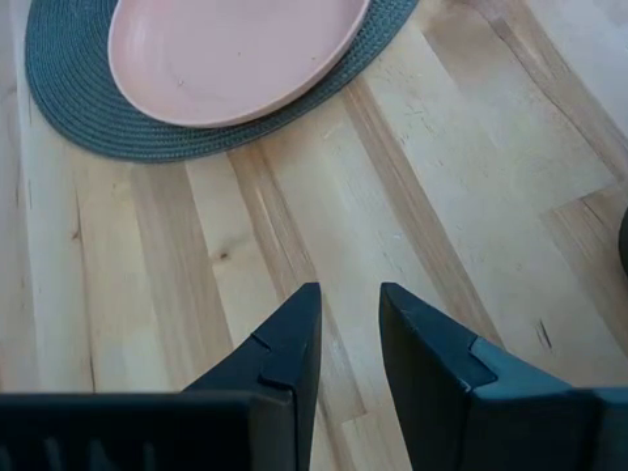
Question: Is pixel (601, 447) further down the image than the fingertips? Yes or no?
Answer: Yes

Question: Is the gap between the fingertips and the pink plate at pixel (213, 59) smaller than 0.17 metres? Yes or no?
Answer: No

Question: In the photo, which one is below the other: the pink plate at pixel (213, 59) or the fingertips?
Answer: The fingertips

